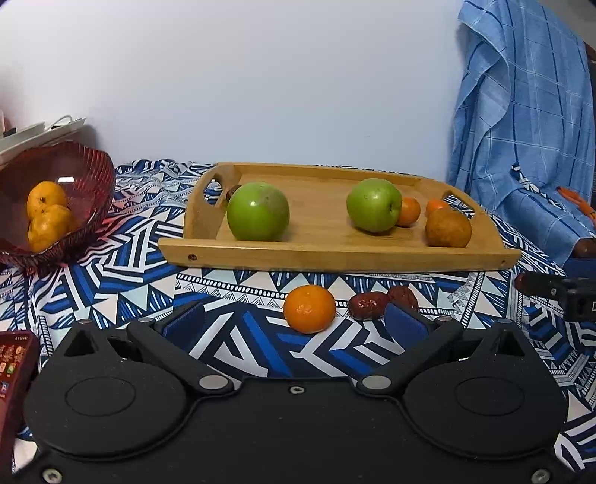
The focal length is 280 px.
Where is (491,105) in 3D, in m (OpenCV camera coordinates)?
(0.469, -0.314, 0.496)

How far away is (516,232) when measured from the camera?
39.5cm

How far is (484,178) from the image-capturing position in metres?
0.56

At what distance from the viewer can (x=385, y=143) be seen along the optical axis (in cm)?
63.9

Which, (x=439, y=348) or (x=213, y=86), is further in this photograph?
(x=213, y=86)

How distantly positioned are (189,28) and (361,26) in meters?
0.38

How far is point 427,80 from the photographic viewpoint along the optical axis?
565mm

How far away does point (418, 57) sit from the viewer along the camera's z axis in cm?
53.3

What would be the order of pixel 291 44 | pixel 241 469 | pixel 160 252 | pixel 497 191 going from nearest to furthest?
pixel 241 469, pixel 160 252, pixel 291 44, pixel 497 191

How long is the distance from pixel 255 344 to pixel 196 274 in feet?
0.29

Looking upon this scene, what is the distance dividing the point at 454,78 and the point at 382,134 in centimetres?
27.6

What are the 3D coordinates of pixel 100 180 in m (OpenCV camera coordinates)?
(-0.262, -0.074, 0.297)

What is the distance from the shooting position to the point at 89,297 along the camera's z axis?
0.621ft

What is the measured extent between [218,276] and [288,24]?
1.793 ft

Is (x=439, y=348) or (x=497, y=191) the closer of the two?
(x=439, y=348)

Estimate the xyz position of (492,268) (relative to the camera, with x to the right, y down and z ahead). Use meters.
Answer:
(0.216, 0.037, 0.252)

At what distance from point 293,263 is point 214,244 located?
6.7cm

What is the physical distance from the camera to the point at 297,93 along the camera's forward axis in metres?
0.56

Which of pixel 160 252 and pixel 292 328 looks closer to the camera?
pixel 292 328

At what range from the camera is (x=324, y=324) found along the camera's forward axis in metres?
0.17

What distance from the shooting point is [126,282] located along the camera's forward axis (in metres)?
0.21

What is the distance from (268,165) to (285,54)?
0.945 feet

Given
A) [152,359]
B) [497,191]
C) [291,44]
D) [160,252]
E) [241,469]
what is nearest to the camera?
[241,469]
